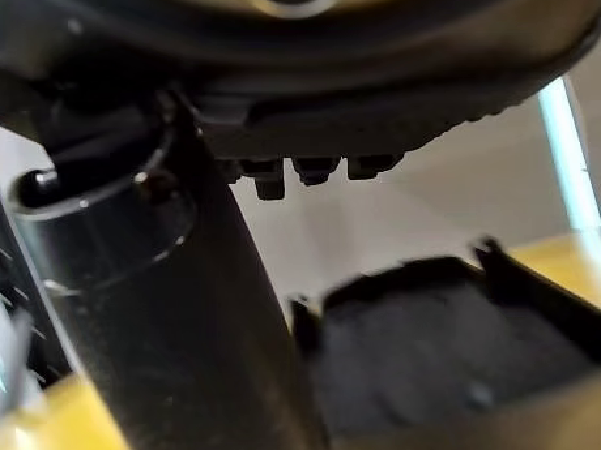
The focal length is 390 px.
Judging by eye, point (437,71) is 5.8 centimetres from the camera.
Along the optical axis, point (353,385) lies beyond point (239,112) by 9.8 centimetres.
The 3D distance between point (239,112) and point (205,325) comes to 3.3 centimetres.
A string stretched from point (353,385) to point (437,71) would measure 13.3 centimetres.
The distance separating point (230,120) and point (182,381) is roughly 4.1 centimetres.
From where the picture was taken, point (182,381) is about 5.8 centimetres away.
Point (230,120) has a depth from the camera of 6.3 centimetres.
From where the picture was taken, point (205,325) is about 5.7 centimetres away.
